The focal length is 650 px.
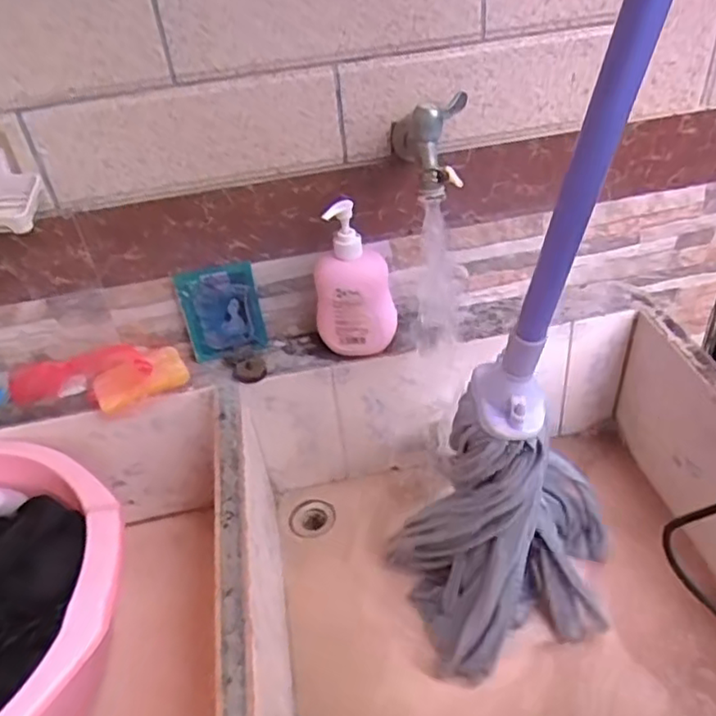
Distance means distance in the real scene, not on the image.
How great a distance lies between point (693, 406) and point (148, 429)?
635 millimetres

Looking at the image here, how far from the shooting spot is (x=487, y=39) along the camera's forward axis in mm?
652

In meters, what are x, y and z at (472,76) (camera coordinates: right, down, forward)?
(0.118, -0.290, 0.664)

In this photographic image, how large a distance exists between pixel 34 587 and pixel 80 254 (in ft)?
1.133

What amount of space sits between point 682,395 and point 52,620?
0.696m

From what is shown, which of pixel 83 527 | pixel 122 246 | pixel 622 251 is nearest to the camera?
pixel 83 527

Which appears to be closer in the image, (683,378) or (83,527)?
(83,527)

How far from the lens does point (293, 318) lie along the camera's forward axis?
2.664ft

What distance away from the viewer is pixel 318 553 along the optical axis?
2.649ft

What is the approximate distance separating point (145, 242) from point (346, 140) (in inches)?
9.69

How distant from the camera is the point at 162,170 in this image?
2.193 feet

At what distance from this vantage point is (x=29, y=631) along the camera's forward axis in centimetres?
57.9

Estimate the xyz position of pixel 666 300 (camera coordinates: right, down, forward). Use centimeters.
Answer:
(44.2, -8.3, 92.5)

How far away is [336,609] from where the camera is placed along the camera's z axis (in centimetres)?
74.2

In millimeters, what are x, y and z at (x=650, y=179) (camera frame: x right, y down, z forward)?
(359, -220, 792)

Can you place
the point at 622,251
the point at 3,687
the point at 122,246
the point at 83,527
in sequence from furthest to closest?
the point at 622,251
the point at 122,246
the point at 83,527
the point at 3,687

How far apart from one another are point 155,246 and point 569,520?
58.4 centimetres

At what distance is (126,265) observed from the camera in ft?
2.391

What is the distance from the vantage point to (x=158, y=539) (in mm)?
854

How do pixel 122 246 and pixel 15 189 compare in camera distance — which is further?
pixel 122 246

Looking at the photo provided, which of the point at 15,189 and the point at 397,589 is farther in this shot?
the point at 397,589

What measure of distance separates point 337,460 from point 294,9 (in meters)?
0.542

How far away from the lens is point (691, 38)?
691mm
